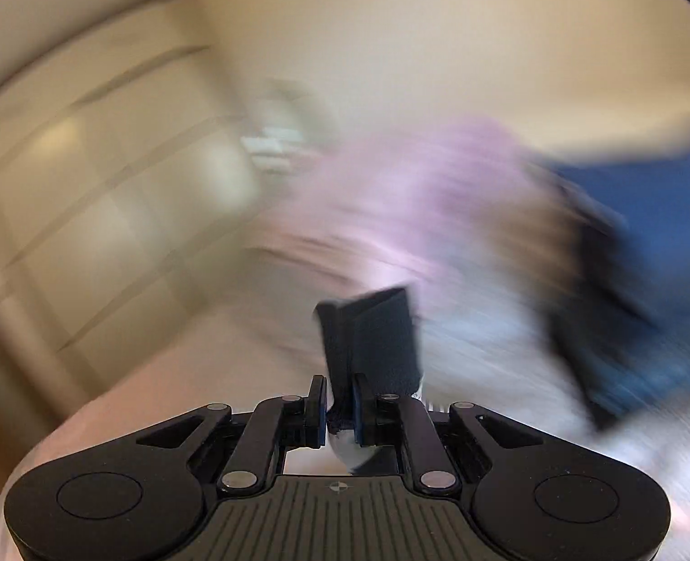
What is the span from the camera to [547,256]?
401 millimetres

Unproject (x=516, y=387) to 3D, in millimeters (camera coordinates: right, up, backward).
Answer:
(174, -106, -297)

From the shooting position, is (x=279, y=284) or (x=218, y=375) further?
(x=279, y=284)

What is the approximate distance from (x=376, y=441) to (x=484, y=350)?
0.312 m

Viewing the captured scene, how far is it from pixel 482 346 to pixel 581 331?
0.397 feet

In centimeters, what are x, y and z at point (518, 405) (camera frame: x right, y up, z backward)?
(17.0, -11.9, -28.0)

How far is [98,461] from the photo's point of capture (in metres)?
0.051

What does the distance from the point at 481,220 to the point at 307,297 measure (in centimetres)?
41.5

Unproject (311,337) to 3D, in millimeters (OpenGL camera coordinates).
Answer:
(-58, -99, -580)

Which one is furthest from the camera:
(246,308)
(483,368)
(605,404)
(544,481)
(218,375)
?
(246,308)

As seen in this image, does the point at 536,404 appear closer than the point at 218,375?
Yes

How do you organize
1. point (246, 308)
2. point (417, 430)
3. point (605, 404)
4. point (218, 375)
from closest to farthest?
point (417, 430) → point (605, 404) → point (218, 375) → point (246, 308)

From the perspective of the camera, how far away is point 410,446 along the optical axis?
0.068 metres

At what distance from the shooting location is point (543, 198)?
1.496 feet

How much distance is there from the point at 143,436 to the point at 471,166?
0.483 meters

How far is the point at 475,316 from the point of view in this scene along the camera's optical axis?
40.7 cm

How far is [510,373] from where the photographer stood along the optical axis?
0.316m

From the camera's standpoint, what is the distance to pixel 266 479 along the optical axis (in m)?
0.058

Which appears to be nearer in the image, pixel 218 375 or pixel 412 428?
pixel 412 428

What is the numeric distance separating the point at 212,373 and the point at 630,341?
27.42 inches

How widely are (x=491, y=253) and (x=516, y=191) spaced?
0.108 m

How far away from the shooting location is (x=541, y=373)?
294mm

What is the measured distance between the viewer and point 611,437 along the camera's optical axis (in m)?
0.194
